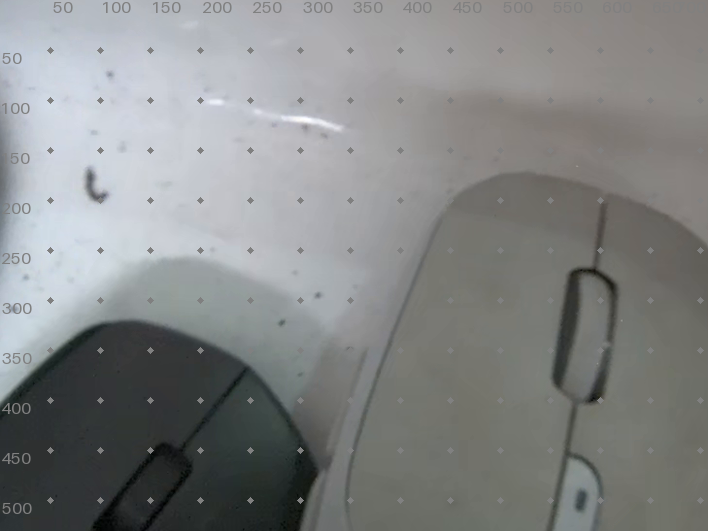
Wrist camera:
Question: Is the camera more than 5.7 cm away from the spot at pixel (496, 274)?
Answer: Yes

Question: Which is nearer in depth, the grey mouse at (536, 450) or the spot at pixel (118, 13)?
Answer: The grey mouse at (536, 450)

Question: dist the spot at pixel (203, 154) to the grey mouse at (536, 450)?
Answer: Approximately 8.0 cm

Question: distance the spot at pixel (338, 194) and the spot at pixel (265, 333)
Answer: Approximately 2.9 cm

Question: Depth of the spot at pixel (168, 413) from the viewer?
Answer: Approximately 11.5 cm

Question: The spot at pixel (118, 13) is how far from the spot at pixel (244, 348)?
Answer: Approximately 6.3 cm

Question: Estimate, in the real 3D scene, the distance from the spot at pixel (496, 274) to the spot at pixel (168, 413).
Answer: Approximately 6.0 cm

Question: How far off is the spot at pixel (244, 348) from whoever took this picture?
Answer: Approximately 13.1 cm

